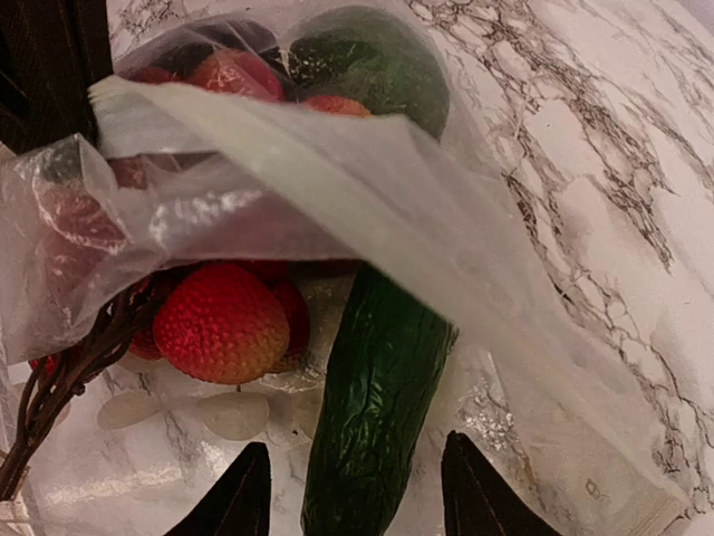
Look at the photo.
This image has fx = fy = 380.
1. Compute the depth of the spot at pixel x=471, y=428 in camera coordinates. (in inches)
5.8 in
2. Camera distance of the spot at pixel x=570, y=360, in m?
0.154 m
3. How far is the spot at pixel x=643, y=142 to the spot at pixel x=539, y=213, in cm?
11.1 cm
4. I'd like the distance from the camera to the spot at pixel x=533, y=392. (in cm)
15.1 cm
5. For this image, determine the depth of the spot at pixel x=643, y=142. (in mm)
192 mm
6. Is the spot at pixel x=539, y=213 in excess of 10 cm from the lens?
Yep
